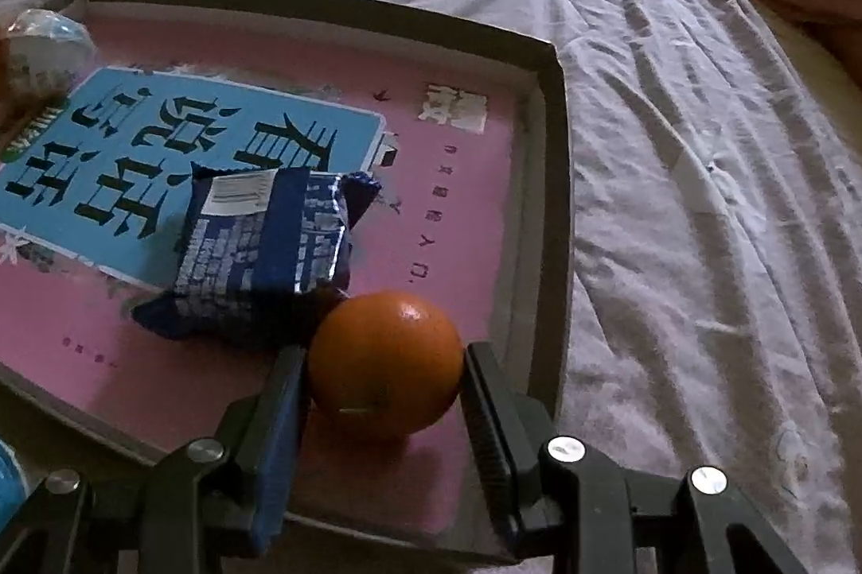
Give me the width of the orange at (385, 355), please. Tell me briefly.

Somewhere near 3.5 centimeters.

Say the depth of the orange at (385, 355). Tell me briefly.

It's about 10.3 centimeters away.

